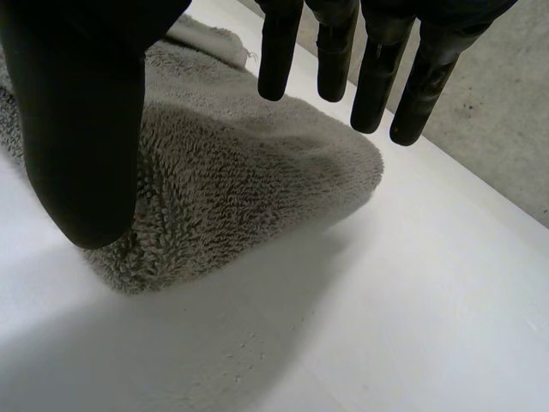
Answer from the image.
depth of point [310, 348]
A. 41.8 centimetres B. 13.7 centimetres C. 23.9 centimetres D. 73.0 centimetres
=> B. 13.7 centimetres
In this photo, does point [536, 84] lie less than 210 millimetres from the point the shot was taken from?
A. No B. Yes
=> A. No
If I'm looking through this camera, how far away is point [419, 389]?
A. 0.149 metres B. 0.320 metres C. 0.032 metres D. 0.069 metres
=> A. 0.149 metres
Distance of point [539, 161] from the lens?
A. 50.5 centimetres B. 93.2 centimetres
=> A. 50.5 centimetres
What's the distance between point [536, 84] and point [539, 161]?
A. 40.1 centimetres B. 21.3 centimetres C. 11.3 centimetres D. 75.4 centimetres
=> C. 11.3 centimetres
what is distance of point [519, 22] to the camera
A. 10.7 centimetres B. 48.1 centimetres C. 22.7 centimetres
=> B. 48.1 centimetres
